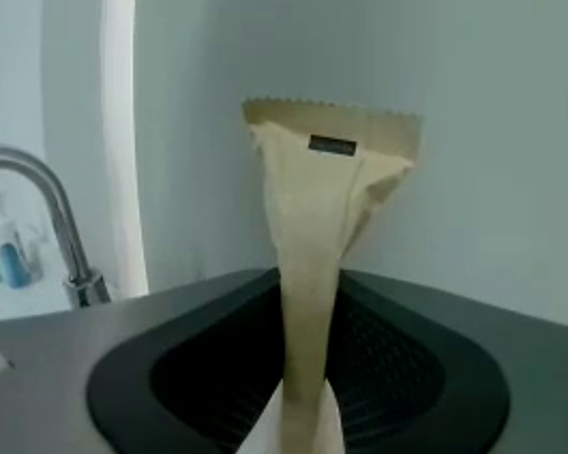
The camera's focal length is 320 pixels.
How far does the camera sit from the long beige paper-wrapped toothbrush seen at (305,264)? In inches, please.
Close to 4.1 in.

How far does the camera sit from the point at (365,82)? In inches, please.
Close to 12.6 in.

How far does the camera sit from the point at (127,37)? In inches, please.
Close to 20.5 in.

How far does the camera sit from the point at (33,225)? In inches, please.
Close to 24.2 in.

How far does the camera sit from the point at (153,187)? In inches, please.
Close to 23.4 in.

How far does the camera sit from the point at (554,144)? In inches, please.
Close to 9.6 in.

